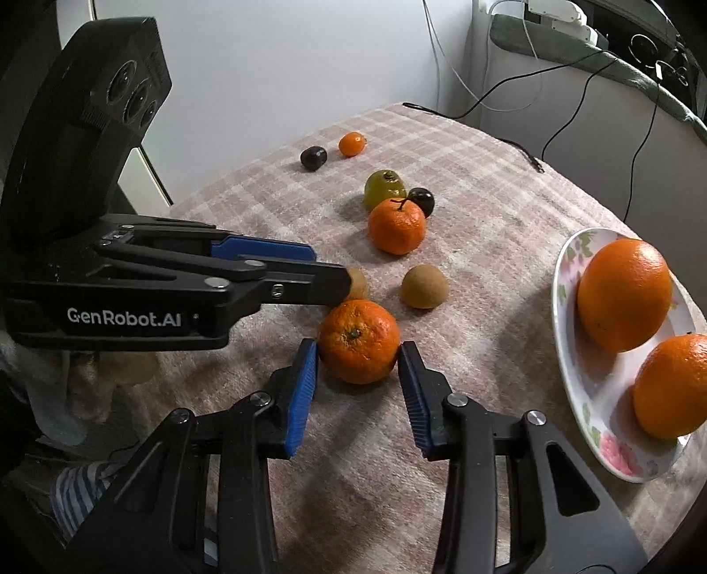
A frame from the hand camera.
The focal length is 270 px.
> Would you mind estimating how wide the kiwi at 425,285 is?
Around 2.7 cm
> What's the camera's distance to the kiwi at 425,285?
Around 14.2 cm
